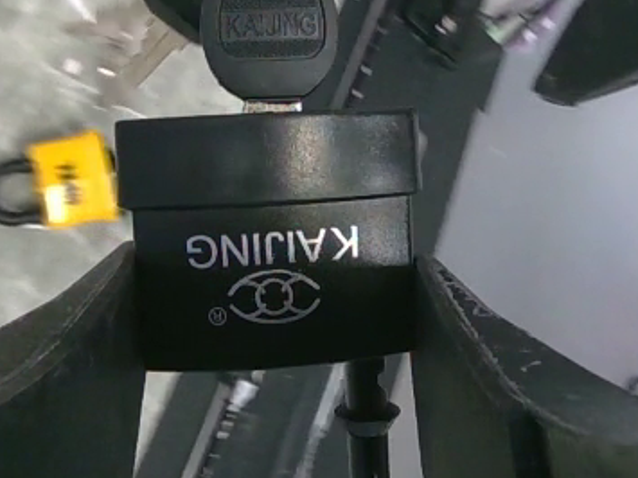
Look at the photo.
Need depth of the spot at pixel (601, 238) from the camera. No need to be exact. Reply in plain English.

Its depth is about 67cm.

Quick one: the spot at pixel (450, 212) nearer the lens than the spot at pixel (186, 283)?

no

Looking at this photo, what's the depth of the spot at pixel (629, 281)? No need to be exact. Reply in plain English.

It's 70cm away.

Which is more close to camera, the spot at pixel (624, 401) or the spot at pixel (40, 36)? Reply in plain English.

The spot at pixel (624, 401) is nearer.

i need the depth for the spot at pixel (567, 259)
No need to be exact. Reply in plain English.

63cm.

